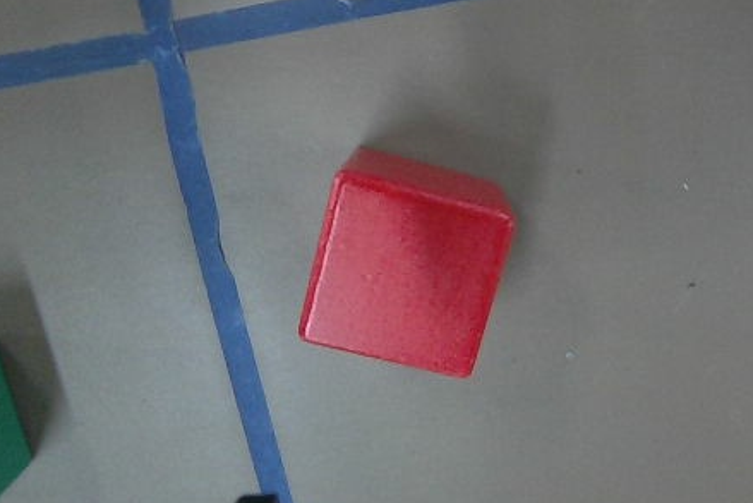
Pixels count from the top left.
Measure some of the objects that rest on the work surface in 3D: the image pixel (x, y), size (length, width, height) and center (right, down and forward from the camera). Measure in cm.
red cube: [409, 265], [5.0, 4.8, 4.9], [1.0, -0.1, 23.3] cm

